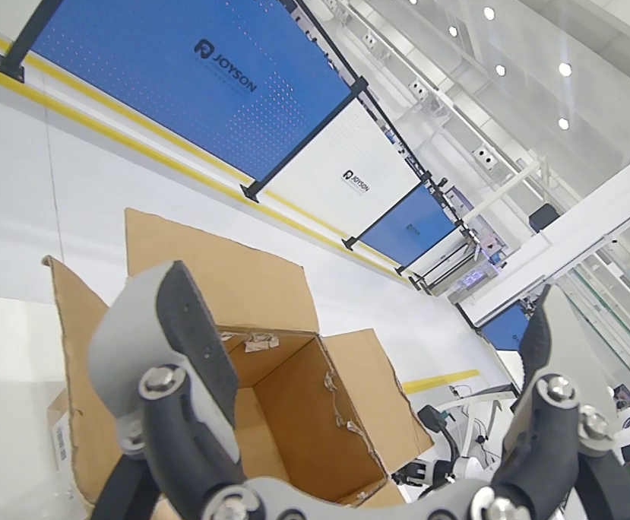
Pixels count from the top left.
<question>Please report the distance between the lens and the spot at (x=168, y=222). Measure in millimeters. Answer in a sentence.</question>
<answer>Relative to the camera, the spot at (x=168, y=222) sits at a depth of 435 mm.</answer>
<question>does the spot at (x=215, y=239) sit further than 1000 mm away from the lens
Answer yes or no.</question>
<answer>No.</answer>
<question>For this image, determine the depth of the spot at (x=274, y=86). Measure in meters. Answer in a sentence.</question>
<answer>The camera is separated from the spot at (x=274, y=86) by 2.259 m.</answer>
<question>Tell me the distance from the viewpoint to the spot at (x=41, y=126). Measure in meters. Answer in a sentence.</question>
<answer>The spot at (x=41, y=126) lies at roughly 1.637 m from the camera.</answer>
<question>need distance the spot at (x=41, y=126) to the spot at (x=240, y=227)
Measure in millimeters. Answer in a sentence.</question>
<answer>Measured in 3D, the distance from the spot at (x=41, y=126) to the spot at (x=240, y=227) is 1101 mm.</answer>
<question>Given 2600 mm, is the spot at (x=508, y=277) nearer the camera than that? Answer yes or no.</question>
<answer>No.</answer>
